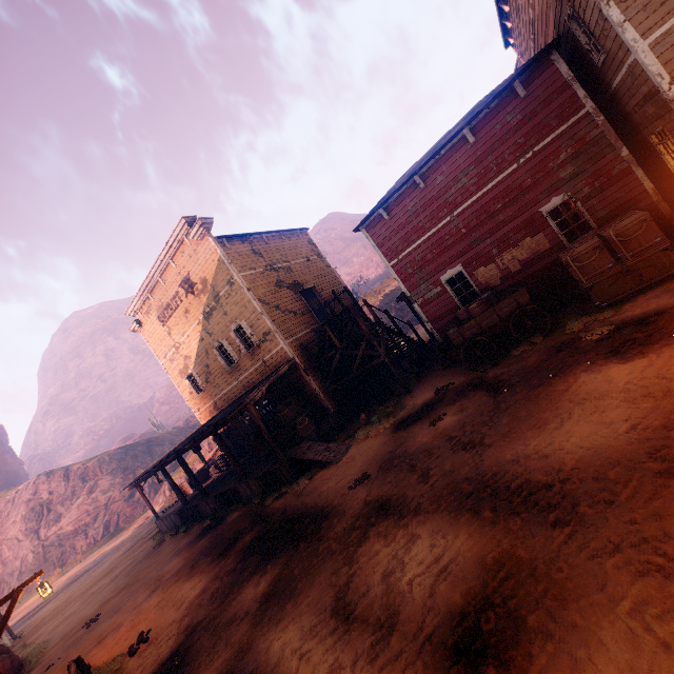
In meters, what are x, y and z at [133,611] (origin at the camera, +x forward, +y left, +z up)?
(11.49, 6.95, -9.36)

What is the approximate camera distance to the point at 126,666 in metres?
8.21

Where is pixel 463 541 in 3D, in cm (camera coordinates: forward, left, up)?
(507, -191, -308)

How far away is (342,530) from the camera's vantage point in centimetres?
764

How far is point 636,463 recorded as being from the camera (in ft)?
14.5

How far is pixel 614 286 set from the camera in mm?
9352

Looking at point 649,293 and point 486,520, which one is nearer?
point 486,520

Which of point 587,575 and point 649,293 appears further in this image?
point 649,293

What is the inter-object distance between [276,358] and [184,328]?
264 inches

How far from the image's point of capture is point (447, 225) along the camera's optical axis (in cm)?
1289

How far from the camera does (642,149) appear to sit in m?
10.4

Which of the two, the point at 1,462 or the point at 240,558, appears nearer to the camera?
the point at 240,558

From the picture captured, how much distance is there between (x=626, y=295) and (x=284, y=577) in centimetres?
1129

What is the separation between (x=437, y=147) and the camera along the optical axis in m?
12.4

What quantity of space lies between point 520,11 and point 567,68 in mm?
4750

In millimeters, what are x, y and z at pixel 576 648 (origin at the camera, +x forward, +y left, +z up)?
(3072, -2184, -2837)

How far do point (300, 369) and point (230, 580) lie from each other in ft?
29.0

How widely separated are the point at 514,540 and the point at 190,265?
17818mm

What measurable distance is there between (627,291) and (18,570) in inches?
2448

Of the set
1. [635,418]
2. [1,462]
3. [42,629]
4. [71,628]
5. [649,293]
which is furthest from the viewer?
[1,462]

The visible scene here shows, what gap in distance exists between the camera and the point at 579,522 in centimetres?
416

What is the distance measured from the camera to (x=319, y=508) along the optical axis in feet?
31.4

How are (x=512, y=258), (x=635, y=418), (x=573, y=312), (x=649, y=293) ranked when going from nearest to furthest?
1. (x=635, y=418)
2. (x=649, y=293)
3. (x=573, y=312)
4. (x=512, y=258)
